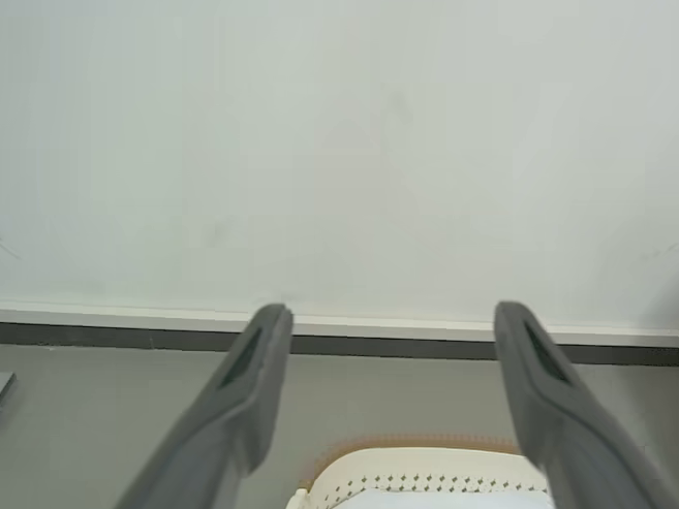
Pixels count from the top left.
Query: Along the viewing direction, how far away is the spot at 515,330 in centimeters?
Result: 9.4
Query: How much distance separates the camera from the spot at 602,77 in centimeters?
Result: 51.4
Query: Depth estimate for the spot at 362,300, please. Use centimeters.
Result: 69.0
